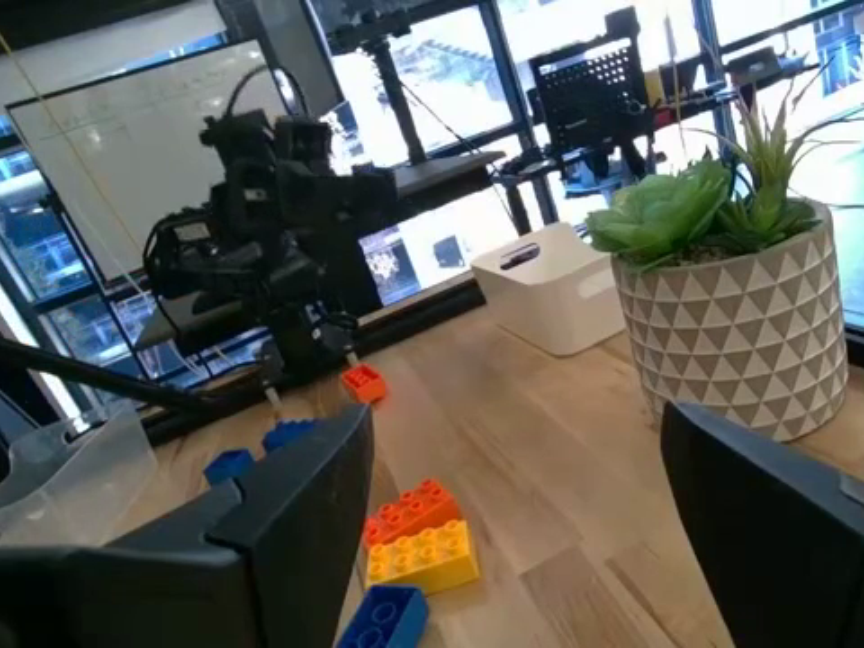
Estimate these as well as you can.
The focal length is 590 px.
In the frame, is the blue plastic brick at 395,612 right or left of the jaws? left
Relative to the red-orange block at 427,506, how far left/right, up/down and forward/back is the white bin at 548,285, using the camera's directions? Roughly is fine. 10 cm right, 16 cm up, 15 cm forward
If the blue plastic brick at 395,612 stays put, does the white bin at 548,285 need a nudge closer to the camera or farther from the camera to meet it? closer
